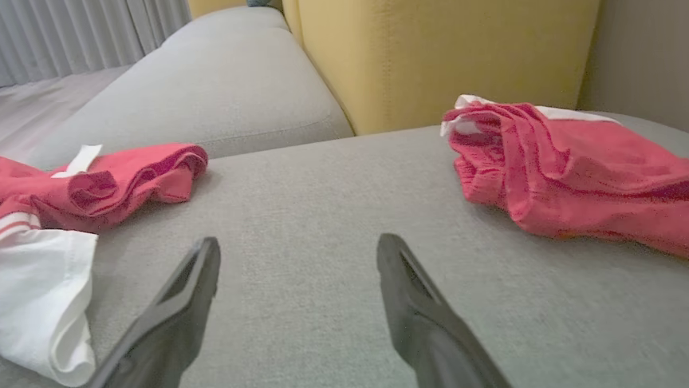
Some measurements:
Please determine how far apart the yellow backrest at (444, 1) and the point at (344, 100) are. (Unit: cm) Leave out the unit.
Answer: 24.9
How much is the distance from the point at (513, 339) to the point at (158, 32), in cm? Leave out the unit.
Answer: 389.3
Estimate the distance from the camera to the point at (461, 335). (Unit: cm) Leave out the unit.
Answer: 7.7
The yellow backrest at (444, 1) is it farther from camera than the point at (513, 339)? (yes/no)
Answer: Yes.
